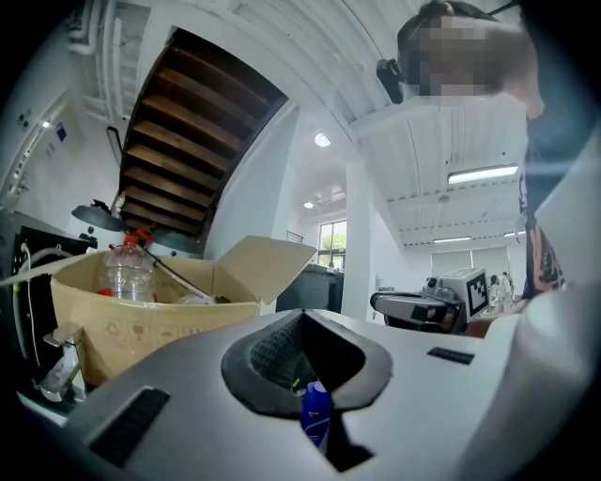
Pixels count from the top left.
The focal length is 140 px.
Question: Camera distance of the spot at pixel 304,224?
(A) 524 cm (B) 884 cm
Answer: A

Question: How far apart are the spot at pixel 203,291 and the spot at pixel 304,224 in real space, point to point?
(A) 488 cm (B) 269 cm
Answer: A

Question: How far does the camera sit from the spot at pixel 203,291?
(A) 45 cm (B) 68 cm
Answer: A

